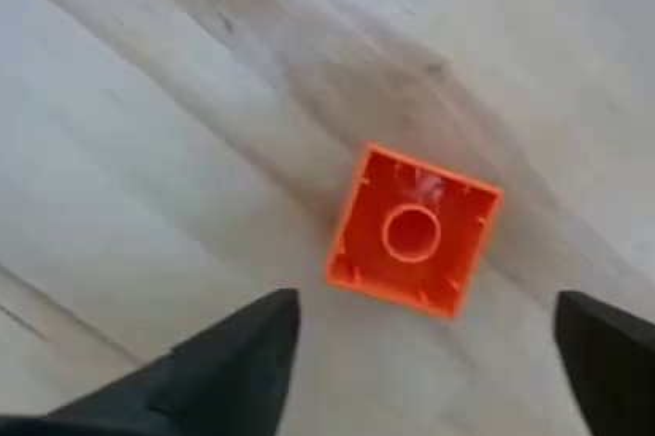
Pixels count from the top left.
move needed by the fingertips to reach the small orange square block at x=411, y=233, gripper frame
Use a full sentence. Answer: The hand-frame displacement from the fingertips to the small orange square block at x=411, y=233 is 0.4 cm to the left, 0.8 cm up and 2.5 cm forward.
